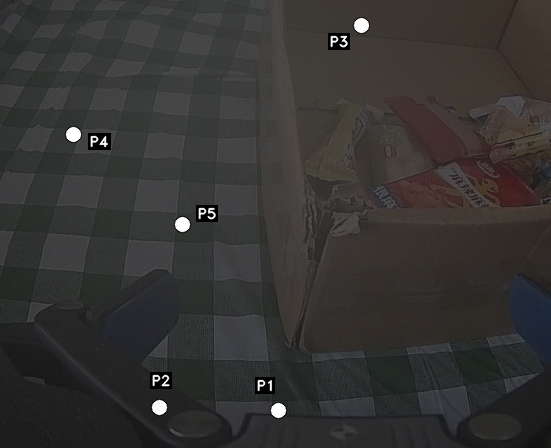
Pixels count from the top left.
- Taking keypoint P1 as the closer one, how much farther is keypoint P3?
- 22.1 cm
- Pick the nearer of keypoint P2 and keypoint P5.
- keypoint P2
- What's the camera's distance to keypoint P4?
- 42.5 cm
